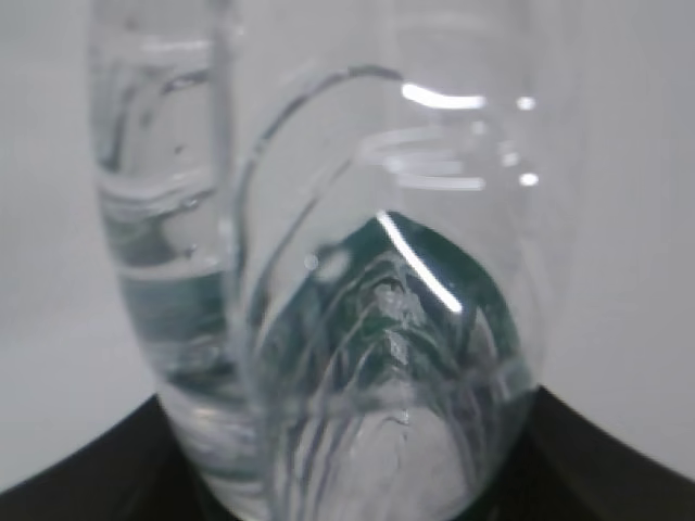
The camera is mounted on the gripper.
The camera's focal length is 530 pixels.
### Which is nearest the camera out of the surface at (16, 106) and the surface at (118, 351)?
The surface at (16, 106).

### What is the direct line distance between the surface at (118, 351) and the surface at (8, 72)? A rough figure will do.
178 mm.

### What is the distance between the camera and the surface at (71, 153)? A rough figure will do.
321 mm.

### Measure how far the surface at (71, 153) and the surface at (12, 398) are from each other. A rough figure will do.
142 mm.

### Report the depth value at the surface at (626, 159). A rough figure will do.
305 mm.

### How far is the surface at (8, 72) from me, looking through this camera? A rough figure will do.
278 mm.

